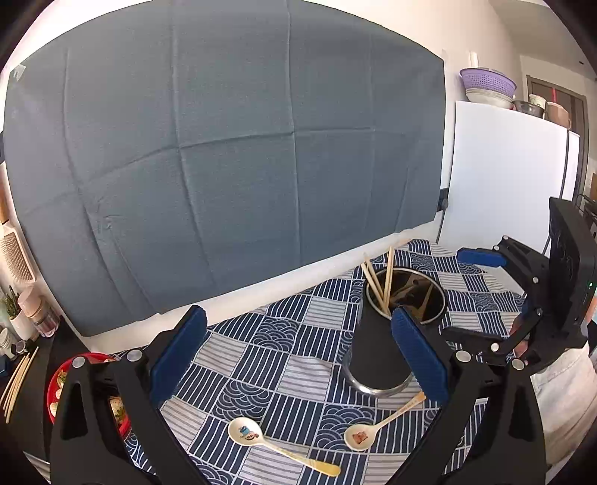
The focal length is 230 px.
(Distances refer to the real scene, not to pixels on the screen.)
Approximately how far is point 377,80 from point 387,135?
0.471 feet

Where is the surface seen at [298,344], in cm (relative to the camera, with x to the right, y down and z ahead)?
(0.2, 17.2, 36.1)

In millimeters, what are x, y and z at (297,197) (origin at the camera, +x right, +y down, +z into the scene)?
(1, -89, 451)

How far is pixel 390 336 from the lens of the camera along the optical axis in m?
0.211

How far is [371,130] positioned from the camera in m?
0.464

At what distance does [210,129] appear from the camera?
31.8 centimetres

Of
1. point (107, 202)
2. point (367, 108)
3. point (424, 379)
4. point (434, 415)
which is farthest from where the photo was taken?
point (367, 108)

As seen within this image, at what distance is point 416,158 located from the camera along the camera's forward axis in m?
0.582

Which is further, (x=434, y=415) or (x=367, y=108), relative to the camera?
(x=367, y=108)

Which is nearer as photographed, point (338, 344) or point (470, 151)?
point (338, 344)

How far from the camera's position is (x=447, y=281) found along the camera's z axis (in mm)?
476

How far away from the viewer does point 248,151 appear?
1.197 feet

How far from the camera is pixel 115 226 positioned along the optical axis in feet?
0.981

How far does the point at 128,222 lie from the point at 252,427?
1.205ft

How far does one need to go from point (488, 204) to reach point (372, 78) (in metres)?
0.597

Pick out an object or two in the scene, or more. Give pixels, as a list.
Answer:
- white fridge [504, 178]

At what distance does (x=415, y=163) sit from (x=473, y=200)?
12.57 inches

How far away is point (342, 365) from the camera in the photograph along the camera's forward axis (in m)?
0.320
